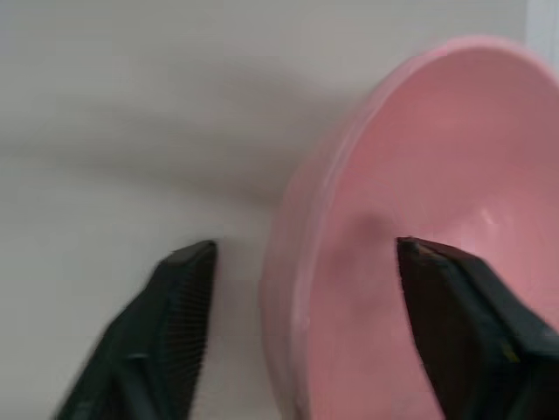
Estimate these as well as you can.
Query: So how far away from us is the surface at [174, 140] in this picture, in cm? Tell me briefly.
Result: About 10.4 centimetres.
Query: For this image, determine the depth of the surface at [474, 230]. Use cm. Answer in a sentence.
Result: That's 13.6 centimetres.
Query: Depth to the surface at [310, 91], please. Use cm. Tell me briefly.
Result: Around 12.5 centimetres.
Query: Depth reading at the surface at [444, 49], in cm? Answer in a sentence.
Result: It's roughly 7.9 centimetres from the lens.
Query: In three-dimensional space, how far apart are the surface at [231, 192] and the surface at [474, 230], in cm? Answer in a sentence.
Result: I'd say 9.8 centimetres.
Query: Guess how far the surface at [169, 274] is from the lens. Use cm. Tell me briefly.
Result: About 7.6 centimetres.
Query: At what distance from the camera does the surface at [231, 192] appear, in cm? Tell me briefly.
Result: Around 11.2 centimetres.
